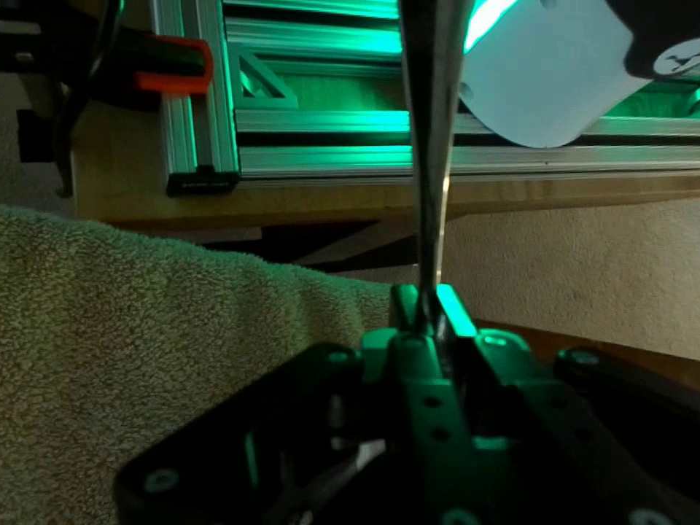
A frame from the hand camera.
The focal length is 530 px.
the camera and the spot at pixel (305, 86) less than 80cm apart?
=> Yep.
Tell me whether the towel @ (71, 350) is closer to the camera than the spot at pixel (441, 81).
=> Nope.
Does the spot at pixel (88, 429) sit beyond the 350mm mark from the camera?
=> Nope.
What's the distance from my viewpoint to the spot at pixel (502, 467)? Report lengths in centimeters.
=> About 9.1cm.
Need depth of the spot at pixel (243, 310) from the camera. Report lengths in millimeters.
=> About 271mm.
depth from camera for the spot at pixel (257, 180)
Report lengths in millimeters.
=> About 310mm.
